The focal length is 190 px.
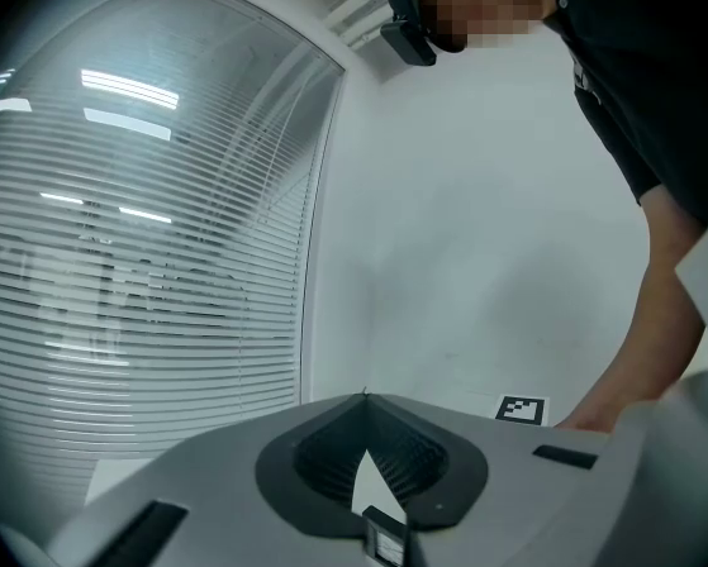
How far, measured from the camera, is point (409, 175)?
682 millimetres

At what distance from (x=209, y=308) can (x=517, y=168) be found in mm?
890

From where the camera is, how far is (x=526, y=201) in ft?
1.281

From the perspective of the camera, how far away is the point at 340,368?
1.881 feet

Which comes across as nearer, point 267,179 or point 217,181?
point 217,181

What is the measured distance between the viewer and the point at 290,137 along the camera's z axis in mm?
579

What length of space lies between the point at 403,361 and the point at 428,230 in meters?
0.445

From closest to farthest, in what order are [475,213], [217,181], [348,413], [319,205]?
[348,413] → [217,181] → [475,213] → [319,205]

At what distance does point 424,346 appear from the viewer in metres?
0.546

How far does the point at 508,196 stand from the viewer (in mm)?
426

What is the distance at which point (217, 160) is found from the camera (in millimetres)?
407

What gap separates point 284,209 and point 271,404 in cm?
54.4

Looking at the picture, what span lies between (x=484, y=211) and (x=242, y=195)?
0.673 m

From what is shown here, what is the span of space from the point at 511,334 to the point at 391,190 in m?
0.667

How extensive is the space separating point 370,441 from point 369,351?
60.9cm

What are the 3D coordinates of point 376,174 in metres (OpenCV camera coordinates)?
(0.097, -0.507, 0.820)

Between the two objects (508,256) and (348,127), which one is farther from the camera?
(348,127)

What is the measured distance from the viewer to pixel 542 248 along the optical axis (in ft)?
1.163

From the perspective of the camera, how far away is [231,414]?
0.350 metres

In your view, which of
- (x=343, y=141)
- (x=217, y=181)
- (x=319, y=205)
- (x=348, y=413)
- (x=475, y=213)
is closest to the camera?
(x=348, y=413)

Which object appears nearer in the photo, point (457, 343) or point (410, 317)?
point (457, 343)

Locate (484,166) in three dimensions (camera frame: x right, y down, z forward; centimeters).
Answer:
(40.2, -38.3, 48.1)

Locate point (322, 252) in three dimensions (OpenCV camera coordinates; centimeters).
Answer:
(-10.1, -9.9, 60.7)
